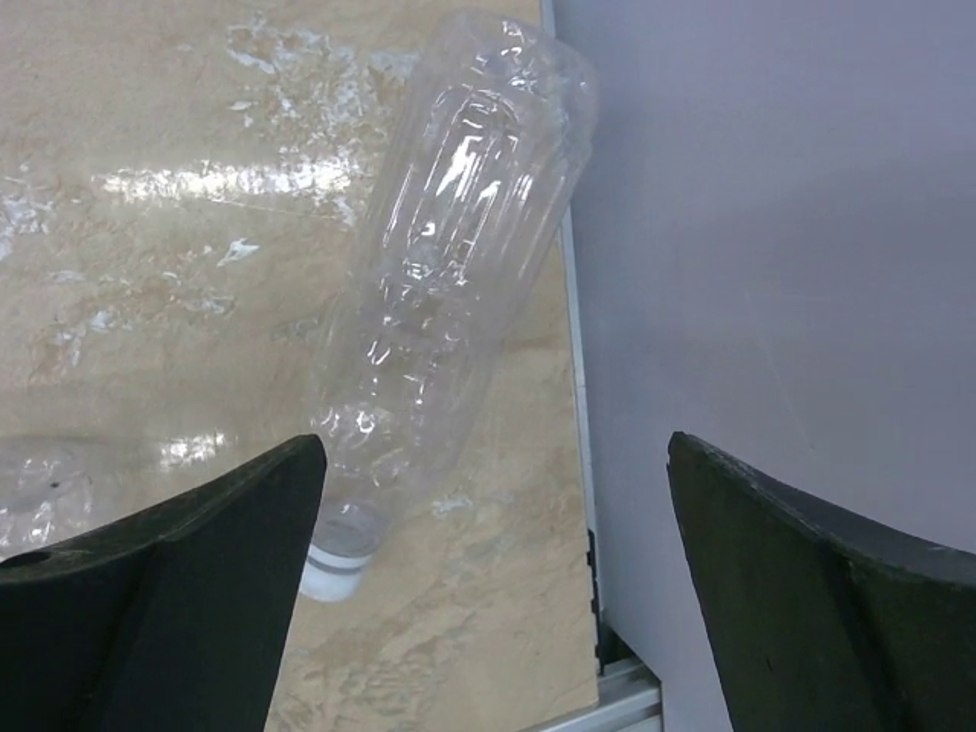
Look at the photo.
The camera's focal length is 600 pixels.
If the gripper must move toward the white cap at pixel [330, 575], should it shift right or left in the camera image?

Left.

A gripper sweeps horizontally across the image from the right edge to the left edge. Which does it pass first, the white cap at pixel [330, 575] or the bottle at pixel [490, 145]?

The bottle.

